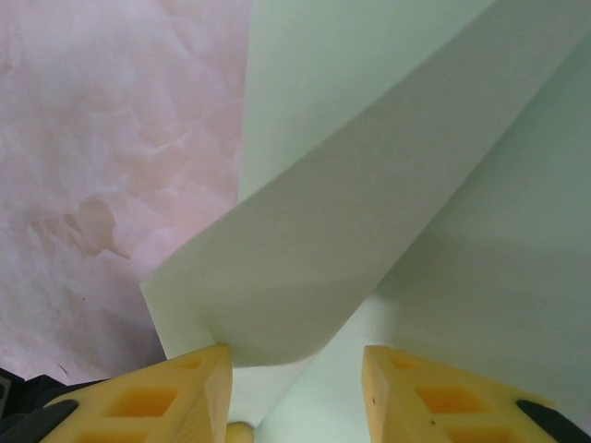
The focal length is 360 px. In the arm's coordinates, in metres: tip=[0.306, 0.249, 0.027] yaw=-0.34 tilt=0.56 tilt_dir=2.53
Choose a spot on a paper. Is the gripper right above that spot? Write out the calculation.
Paper: pixel (270, 281)
Spot straight below the gripper: (310, 348)
Gap right in the image ≈ -0.009 m
Gap up in the image ≈ 0.020 m
Image right, in the arm's axes = (cos(yaw), sin(yaw)) = (cos(-0.34), sin(-0.34)) = (0.943, -0.333)
Image up, in the arm's axes = (-sin(yaw), cos(yaw)) = (0.333, 0.943)
Move = gap right × image right + gap up × image up = -0.009 × (0.943, -0.333) + 0.020 × (0.333, 0.943) = (-0.002, 0.022) m
New position = tip + move = (0.306, 0.249) + (-0.002, 0.022) = (0.304, 0.271) m
Length of the move = √((-0.002)² + 0.022²) = 0.022 m
Lined up (within 0.02 m)? 0.022 ≥ 0.02, so no
